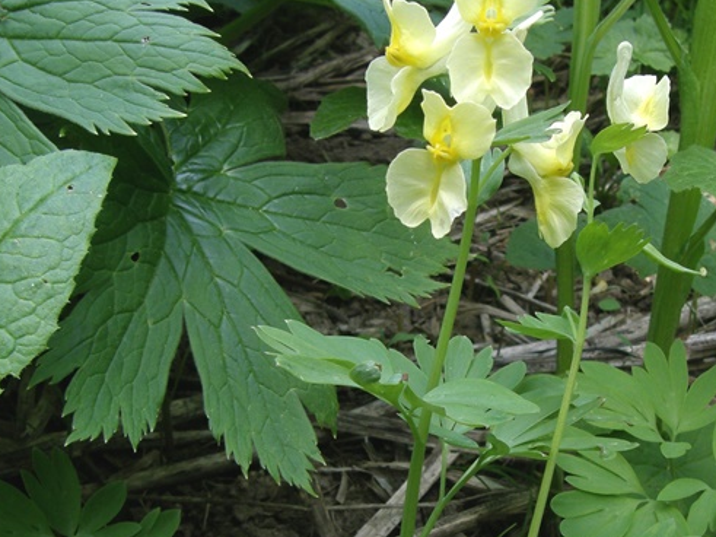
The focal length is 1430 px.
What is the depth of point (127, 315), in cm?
33.0
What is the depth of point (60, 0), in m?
0.318
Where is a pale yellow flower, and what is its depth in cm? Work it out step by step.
Location: (439, 164)
Edge pixels: (410, 226), (465, 102)
Size in pixels = √((465 − 410)² + (226 − 102)²) = 136 px
Real size ≈ 2.6 cm
Distance = focal length × real size ÷ size in pixels = 1430 × 2.6 ÷ 136 = 27.3 cm
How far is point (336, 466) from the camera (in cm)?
38.4
